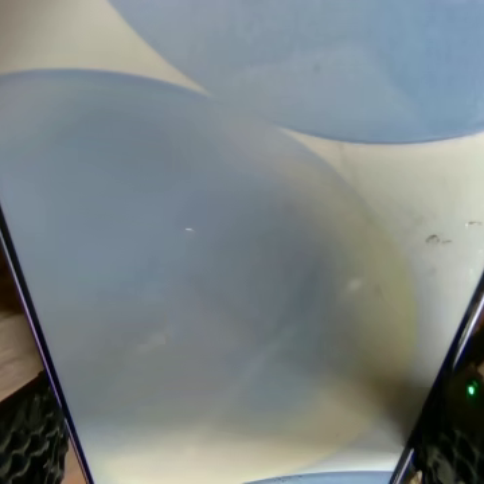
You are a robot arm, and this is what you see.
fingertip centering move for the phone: Right by 0.2 cm, up by 5.7 cm
